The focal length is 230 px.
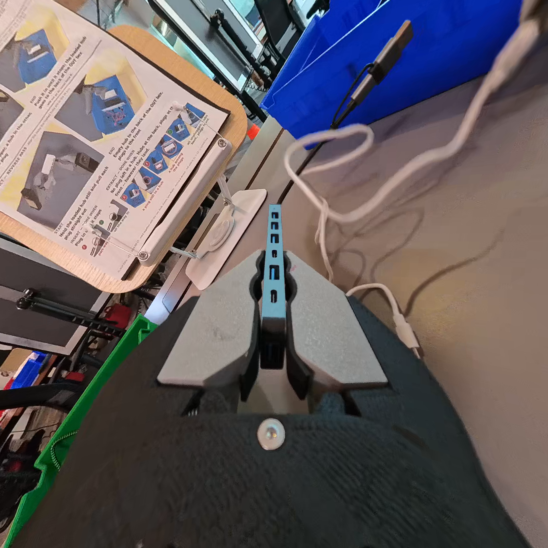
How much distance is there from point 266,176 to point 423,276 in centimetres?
38.7

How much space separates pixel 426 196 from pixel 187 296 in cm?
42.1

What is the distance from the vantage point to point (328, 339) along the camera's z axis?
7.6 centimetres

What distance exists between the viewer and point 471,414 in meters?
0.12

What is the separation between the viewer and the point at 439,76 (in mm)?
230

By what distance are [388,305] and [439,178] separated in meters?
0.12

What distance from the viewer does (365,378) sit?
0.07 metres

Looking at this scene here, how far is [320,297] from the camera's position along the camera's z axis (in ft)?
0.31

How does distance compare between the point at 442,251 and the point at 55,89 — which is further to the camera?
the point at 55,89

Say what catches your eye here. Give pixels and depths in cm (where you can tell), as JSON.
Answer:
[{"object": "dark USB plug", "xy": [391, 47], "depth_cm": 16.3}, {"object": "white stand", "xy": [237, 231], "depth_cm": 43.3}, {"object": "grey table", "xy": [474, 237], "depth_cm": 15.9}, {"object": "slim blue-grey USB hub", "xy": [274, 237], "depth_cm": 14.4}, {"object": "instruction sheet", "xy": [89, 133], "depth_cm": 31.6}, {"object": "white cable", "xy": [341, 132]}]

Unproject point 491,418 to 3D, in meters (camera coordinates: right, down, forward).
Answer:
(0.108, 0.072, 0.115)

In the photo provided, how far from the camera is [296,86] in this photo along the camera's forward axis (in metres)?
0.29

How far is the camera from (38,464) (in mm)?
256

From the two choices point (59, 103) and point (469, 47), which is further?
point (59, 103)

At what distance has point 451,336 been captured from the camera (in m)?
0.14

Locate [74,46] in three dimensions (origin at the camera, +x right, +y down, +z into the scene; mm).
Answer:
(-274, -312, 316)

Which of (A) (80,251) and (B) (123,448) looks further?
(A) (80,251)

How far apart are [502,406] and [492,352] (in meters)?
0.03
